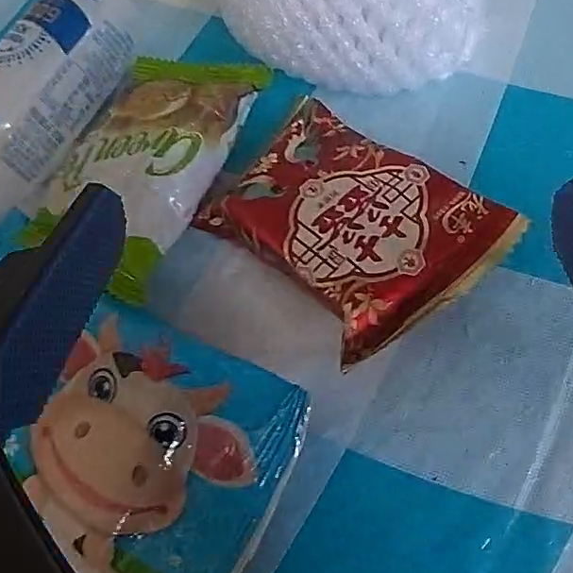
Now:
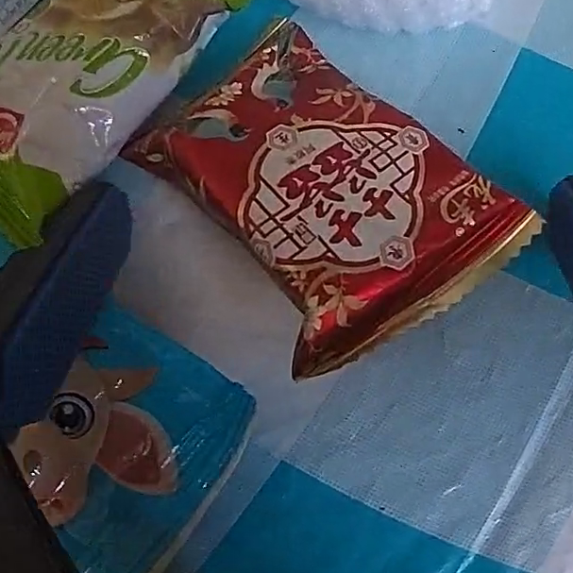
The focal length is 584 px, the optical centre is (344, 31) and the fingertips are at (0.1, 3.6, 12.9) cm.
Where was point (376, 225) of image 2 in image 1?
[392, 243]
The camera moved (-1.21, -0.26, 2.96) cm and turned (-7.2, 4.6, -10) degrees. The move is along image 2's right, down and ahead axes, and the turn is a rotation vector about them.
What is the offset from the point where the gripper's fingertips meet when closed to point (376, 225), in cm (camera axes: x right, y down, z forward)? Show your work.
Match in image 1: (392, 243)
Lens distortion: small
With the camera's turn undone = (392, 243) rotated by (7.2, -4.6, 10) degrees = (314, 164)
Disparity in x = 314 - 376 = -62 px
Pixels from centre = 314 - 344 = -30 px
Depth = (focal length * move right - pixels from centre * move ahead) / disparity = (584 * (-1.21) - (-30) * 2.96) / (-62) = (-706.64 - (-88.8)) / (-62) = -617.84 / (-62) = 10.0 cm
Right of the camera ~ 0.6 cm
Down from the camera ~ 3.5 cm
Offset = (right, down, depth) - fingertips = (0.6, 3.5, 10.0) - (0.1, 3.6, 12.9) = (0.5, -0.1, -2.9) cm
Between the fingers? maybe
